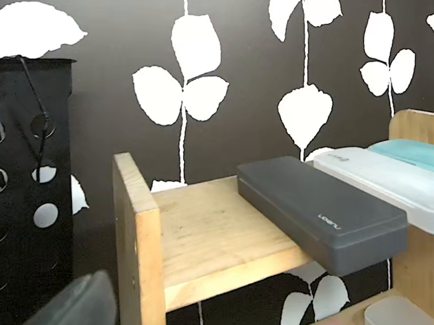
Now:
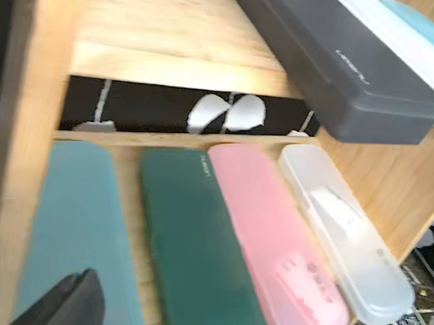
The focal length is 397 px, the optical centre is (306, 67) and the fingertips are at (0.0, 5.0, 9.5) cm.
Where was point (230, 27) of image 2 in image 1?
[256, 232]
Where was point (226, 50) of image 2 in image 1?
[254, 250]
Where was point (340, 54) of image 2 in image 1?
[319, 215]
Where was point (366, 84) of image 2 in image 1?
[337, 229]
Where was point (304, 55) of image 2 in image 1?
[300, 228]
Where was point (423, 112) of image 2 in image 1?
[392, 227]
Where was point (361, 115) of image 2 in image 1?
[342, 252]
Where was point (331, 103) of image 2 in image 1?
[325, 254]
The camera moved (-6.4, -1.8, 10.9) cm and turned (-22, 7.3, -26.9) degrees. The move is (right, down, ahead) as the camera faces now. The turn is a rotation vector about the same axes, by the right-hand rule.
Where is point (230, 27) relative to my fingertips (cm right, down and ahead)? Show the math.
Same point in image 1: (256, 232)
Lens distortion: small, but non-square pixels can throw off triangulation
Estimated depth ≈ 23.2 cm
Right of the camera = (x - centre x) × depth / focal length = (230 - 306) × 23.2 / 397 = -4.4 cm
Down from the camera = (y - centre y) × depth / focal length = (27 - 67) × 23.2 / 397 = -2.3 cm
Offset = (right, down, depth) - fingertips = (-4.4, -2.3, 23.2) - (0.0, 5.0, 9.5) = (-4.4, -7.3, 13.7) cm
Between the fingers? no
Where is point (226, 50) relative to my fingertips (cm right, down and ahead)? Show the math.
Same point in image 1: (254, 250)
Lens distortion: small, but non-square pixels can throw off triangulation
Estimated depth ≈ 20.4 cm
Right of the camera = (x - centre x) × depth / focal length = (226 - 306) × 20.4 / 397 = -4.1 cm
Down from the camera = (y - centre y) × depth / focal length = (50 - 67) × 20.4 / 397 = -0.9 cm
Offset = (right, down, depth) - fingertips = (-4.1, -0.9, 20.4) - (0.0, 5.0, 9.5) = (-4.1, -5.9, 10.9) cm
Between the fingers? no
